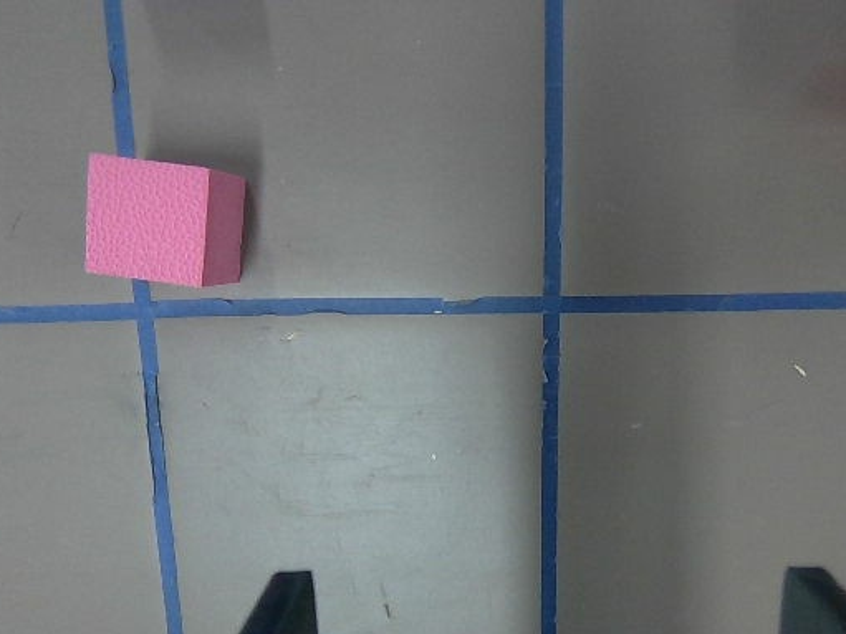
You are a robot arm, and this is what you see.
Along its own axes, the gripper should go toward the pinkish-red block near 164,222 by seven inches left and three inches up.
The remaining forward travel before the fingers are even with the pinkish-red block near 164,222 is ten inches.
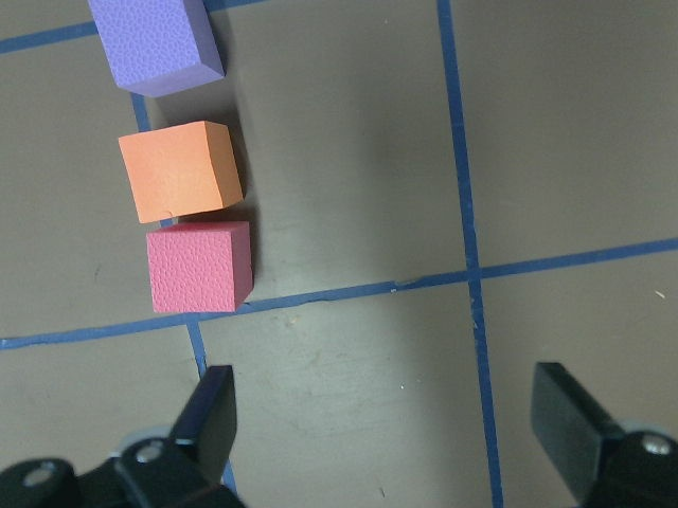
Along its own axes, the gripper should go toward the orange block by five inches left and two inches up.
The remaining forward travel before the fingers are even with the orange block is seven inches.
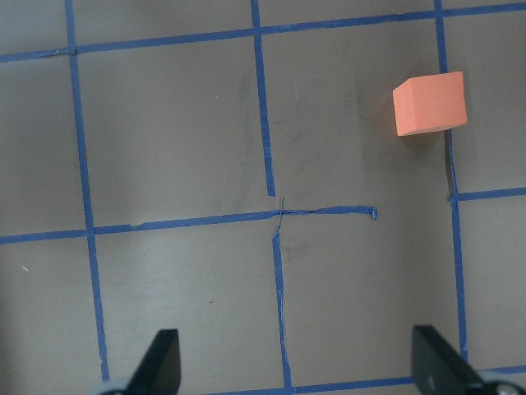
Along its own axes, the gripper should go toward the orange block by seven inches right and five inches up.
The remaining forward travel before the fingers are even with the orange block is twelve inches.
